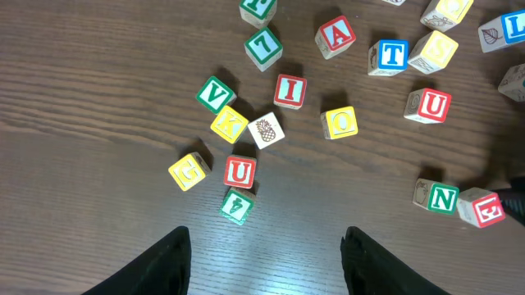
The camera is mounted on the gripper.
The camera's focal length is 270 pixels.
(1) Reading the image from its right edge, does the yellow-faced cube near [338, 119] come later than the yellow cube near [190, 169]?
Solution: no
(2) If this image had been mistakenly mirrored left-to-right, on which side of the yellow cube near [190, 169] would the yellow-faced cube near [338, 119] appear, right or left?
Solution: left
